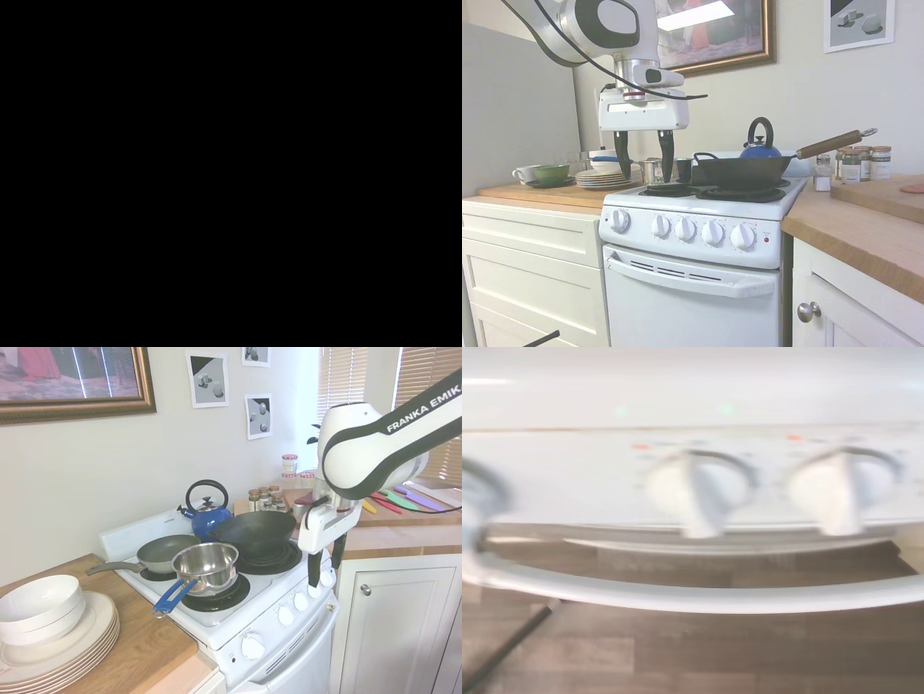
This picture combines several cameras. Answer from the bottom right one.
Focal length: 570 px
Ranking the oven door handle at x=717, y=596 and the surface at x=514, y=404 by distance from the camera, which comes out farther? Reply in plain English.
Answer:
Comparing how far the oven door handle at x=717, y=596 and the surface at x=514, y=404 are from the camera, the farther is the oven door handle at x=717, y=596.
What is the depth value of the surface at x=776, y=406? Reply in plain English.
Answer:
The distance between the lens and the surface at x=776, y=406 is 23.7 cm.
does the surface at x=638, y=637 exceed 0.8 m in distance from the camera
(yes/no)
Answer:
yes
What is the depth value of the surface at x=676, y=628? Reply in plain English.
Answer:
The distance from the camera to the surface at x=676, y=628 is 115.7 cm.
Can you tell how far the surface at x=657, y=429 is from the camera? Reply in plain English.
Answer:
The surface at x=657, y=429 is at a depth of 25.3 cm.
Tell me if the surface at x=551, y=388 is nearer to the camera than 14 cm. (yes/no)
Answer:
no
